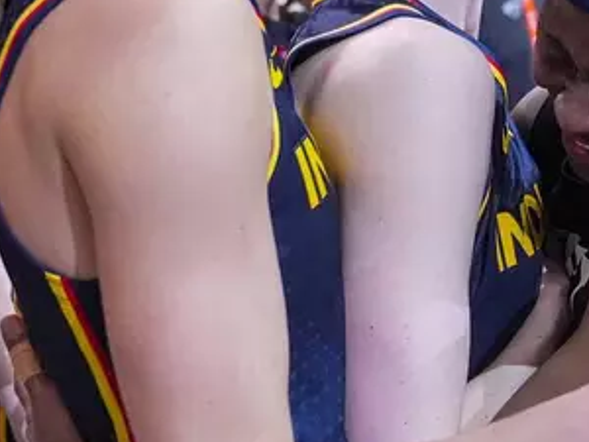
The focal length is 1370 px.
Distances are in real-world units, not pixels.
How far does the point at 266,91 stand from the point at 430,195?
0.64ft

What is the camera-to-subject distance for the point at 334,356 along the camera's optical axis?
3.72 ft

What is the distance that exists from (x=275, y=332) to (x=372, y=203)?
0.65ft

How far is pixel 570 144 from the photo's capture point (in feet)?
4.32

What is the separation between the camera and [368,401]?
1.12 meters

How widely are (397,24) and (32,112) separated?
0.33m

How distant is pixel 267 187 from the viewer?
102cm

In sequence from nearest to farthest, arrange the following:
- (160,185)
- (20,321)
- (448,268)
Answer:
(160,185)
(448,268)
(20,321)

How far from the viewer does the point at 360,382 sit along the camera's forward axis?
1.13 metres

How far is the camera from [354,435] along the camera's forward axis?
1.13m

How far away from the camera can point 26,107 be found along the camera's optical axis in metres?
1.00

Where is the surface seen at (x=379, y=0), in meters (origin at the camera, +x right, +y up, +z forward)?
(0.08, 0.20, 1.25)

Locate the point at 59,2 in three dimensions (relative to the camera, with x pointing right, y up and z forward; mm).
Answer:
(-167, 156, 1003)

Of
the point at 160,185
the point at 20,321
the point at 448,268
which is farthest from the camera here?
the point at 20,321

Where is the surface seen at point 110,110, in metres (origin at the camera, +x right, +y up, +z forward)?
(-0.12, 0.07, 0.93)

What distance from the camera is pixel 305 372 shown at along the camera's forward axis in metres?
1.11

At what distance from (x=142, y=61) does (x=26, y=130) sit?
0.13 meters

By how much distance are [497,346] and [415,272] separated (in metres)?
0.21

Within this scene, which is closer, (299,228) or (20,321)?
(299,228)

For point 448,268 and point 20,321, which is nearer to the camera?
point 448,268

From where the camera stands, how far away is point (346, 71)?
3.79 ft

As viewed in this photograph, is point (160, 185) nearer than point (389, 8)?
Yes

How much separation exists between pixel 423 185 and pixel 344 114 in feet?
0.32
